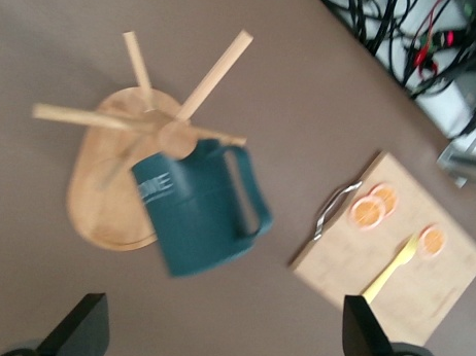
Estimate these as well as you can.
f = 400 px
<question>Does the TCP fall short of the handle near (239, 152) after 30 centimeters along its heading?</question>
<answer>no</answer>
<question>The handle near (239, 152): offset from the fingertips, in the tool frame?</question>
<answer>0.1 centimeters right / 6.1 centimeters up / 15.7 centimeters forward</answer>
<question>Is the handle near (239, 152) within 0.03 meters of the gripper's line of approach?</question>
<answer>no</answer>
